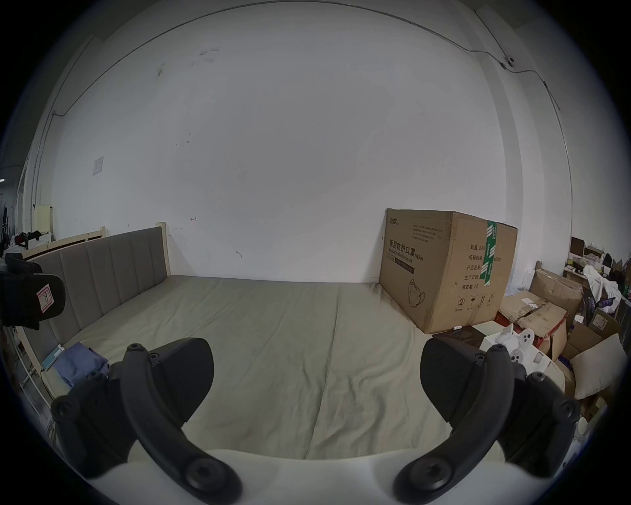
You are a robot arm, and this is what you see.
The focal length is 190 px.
<question>Camera distance of point (393, 377)? Reply in plain English.</question>
<answer>43.0 centimetres from the camera.</answer>
<question>Camera distance of point (391, 219)? Reply in plain English.</question>
<answer>105.9 centimetres from the camera.</answer>
<question>Camera distance of point (471, 248)? Reply in plain English.</question>
<answer>55.4 centimetres from the camera.</answer>
<question>Camera distance of point (424, 132)? Reply in plain English.</question>
<answer>96.5 centimetres from the camera.</answer>
<question>Camera distance of point (467, 173)? Reply in plain English.</question>
<answer>103.9 centimetres from the camera.</answer>
